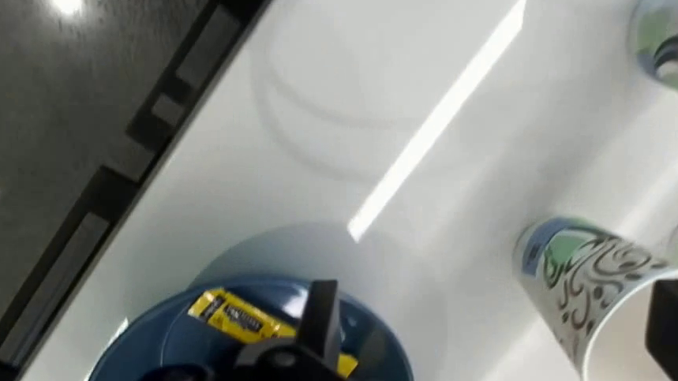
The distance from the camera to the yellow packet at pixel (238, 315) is 33 centimetres.
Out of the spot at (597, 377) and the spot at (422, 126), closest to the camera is the spot at (597, 377).
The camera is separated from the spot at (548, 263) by 31 centimetres.
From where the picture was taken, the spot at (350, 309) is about 32 centimetres away.
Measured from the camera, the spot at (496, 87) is 33 centimetres away.
